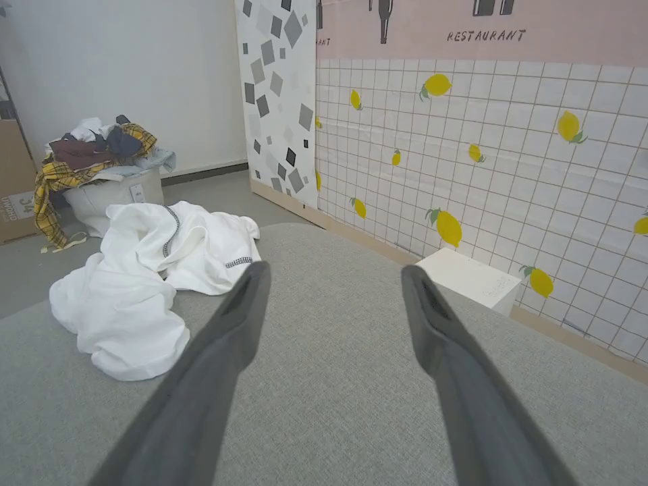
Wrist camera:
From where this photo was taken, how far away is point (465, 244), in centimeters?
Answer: Estimated at 91.9 cm.
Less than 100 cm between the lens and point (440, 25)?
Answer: Yes
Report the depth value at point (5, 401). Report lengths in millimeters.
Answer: Roughly 269 mm from the viewpoint.
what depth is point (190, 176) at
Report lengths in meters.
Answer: It's 1.939 m away.
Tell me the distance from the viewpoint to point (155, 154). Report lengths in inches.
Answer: Roughly 53.8 in from the viewpoint.
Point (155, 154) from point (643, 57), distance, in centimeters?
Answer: Just about 149.9 cm.
